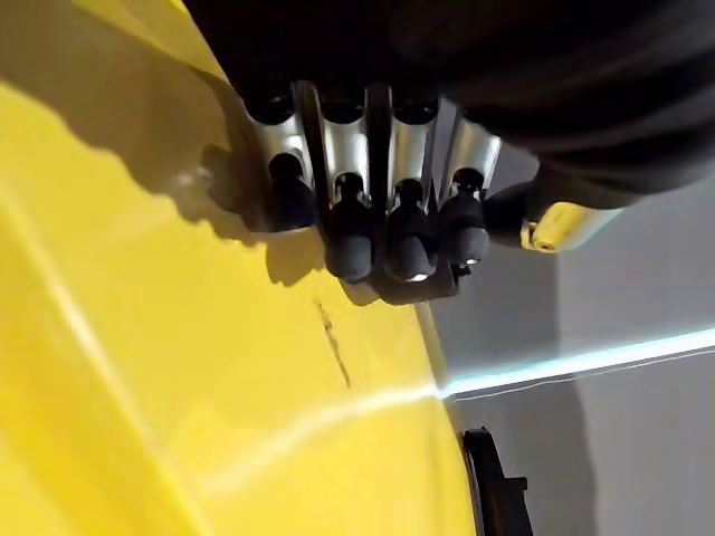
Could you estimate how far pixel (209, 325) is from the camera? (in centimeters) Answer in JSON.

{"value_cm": 8.5}

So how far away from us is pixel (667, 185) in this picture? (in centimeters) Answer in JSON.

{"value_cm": 6.4}

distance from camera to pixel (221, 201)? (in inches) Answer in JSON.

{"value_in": 4.0}

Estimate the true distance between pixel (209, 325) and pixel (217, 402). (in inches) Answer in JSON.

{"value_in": 0.7}

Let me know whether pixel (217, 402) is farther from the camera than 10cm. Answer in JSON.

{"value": false}

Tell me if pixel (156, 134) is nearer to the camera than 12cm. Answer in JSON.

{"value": true}

